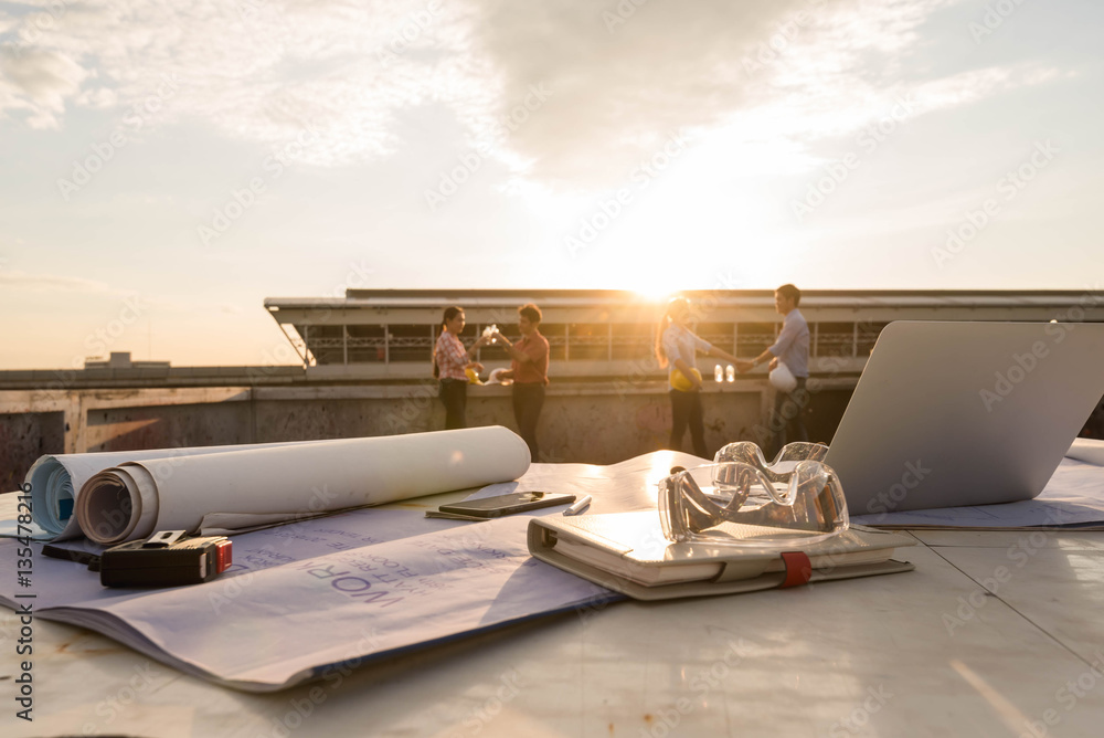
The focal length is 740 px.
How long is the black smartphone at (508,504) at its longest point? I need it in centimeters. It comes to about 13.6 centimeters.
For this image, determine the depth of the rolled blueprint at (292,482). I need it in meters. That's 0.722 meters.
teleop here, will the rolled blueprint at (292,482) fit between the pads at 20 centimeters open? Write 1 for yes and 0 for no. 1
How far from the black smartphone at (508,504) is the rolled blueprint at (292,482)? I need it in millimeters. I'd say 213 millimeters.
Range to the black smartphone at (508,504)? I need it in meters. Somewhere near 0.744 meters.
